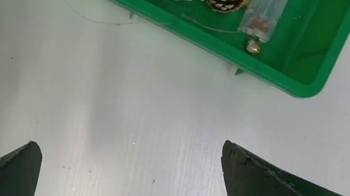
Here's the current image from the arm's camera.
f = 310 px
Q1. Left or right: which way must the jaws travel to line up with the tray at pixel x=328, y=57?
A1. right

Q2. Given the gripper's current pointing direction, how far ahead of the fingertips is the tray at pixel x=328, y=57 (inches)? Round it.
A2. 5

